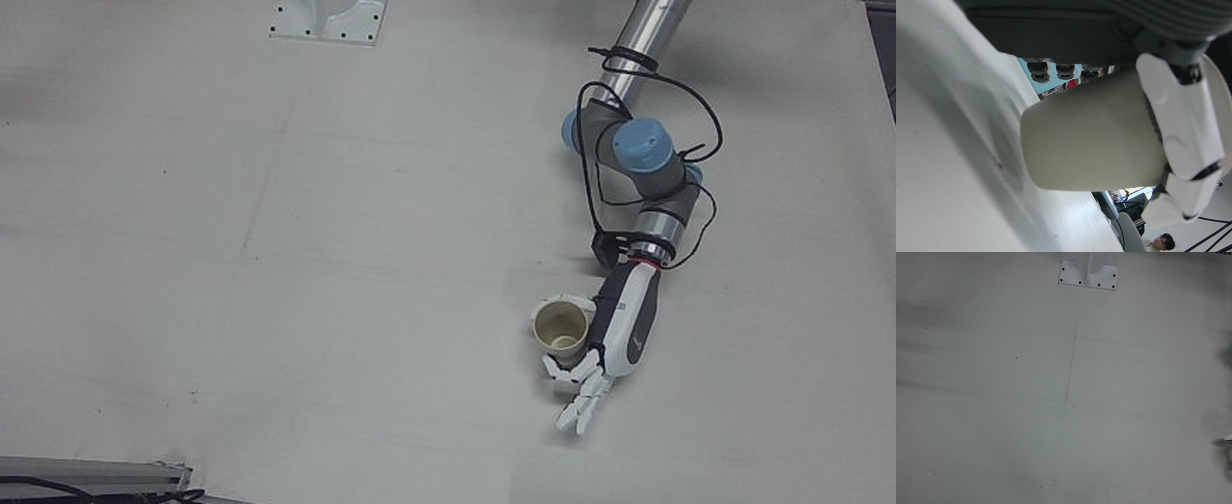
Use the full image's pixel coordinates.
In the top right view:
### Okay, the point at [1139, 58] versus the point at [1112, 81]: which one's closer to the camera? Reply in plain English.
The closer one is the point at [1139, 58].

### What's the spatial distance between the point at [952, 122] and the point at [1139, 58]? Reply in plain English.
My estimate is 3.2 inches.

### How far is the cup at pixel [1095, 138] away from the point at [1112, 81]? Reply in plain English.
It comes to 1.1 inches.

### Distance between the point at [1010, 128] and the point at [917, 209] please
Reply in plain English.
About 4.7 inches, straight-line.

### If I'm looking through this camera, how far away is the cup at pixel [1095, 138]? Reply in plain English.
The camera is 4.2 inches from the cup at pixel [1095, 138].

### Tell me the distance between the camera and the point at [952, 122]. Reply in plain English.
Approximately 4.2 inches.

### Please report the distance between the lens and the point at [1010, 128]. Reply in plain English.
Its depth is about 7.3 inches.

